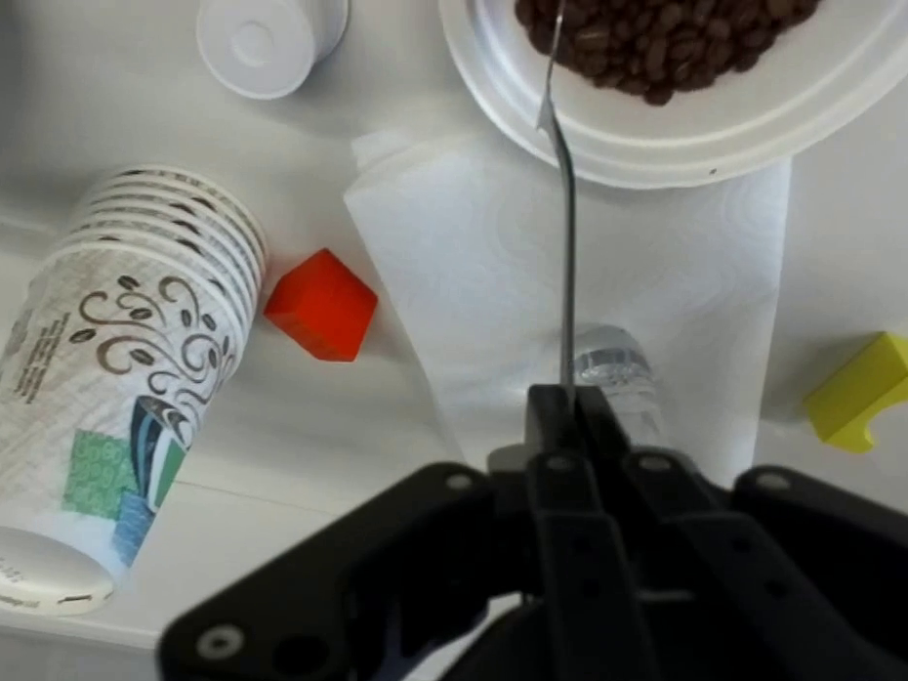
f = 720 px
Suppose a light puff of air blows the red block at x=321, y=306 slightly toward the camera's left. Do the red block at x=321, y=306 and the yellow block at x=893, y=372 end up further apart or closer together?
further apart
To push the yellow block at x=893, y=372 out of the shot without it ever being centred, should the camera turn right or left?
left
